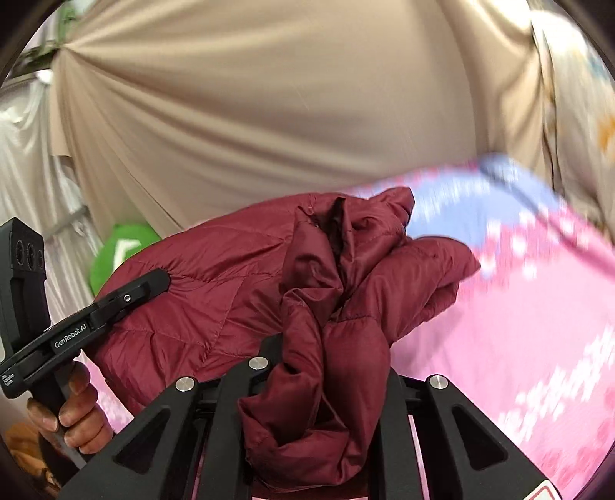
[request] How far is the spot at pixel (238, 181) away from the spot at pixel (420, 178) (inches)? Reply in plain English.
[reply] They're about 19.2 inches apart.
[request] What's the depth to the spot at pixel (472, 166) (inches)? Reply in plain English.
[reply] That's 19.5 inches.
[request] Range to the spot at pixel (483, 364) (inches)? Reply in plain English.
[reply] Depth: 9.0 inches.
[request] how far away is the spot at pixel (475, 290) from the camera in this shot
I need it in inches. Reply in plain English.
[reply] It's 12.6 inches away.
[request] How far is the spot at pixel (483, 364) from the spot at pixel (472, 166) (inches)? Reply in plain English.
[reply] ~20.3 inches
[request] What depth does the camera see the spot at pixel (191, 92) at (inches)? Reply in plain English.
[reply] 16.7 inches from the camera.
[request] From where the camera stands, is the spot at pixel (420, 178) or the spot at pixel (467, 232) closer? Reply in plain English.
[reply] The spot at pixel (467, 232) is closer.
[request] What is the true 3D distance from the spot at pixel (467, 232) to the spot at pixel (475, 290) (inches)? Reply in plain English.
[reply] I'd say 5.3 inches.
